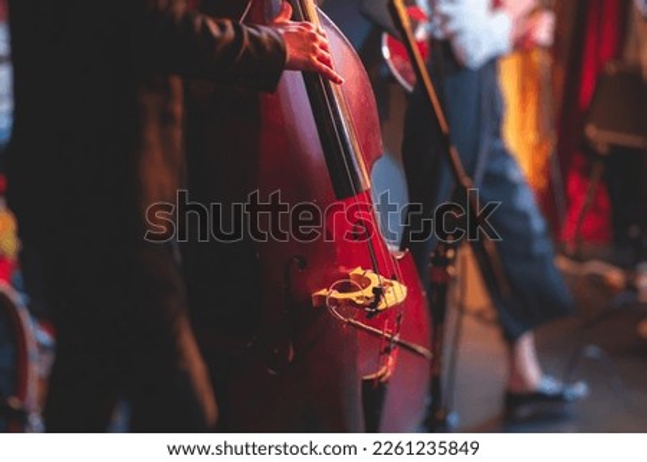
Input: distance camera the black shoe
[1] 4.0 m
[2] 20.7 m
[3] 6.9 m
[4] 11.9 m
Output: 1
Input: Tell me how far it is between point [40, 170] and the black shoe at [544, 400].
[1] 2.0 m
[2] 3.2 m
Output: 1
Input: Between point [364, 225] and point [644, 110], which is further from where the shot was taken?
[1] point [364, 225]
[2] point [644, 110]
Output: 2
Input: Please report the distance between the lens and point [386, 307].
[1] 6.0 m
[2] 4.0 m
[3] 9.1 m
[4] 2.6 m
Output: 4
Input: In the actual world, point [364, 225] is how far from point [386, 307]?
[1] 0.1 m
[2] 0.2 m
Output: 2
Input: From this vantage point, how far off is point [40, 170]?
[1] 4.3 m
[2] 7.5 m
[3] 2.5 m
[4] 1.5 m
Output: 3
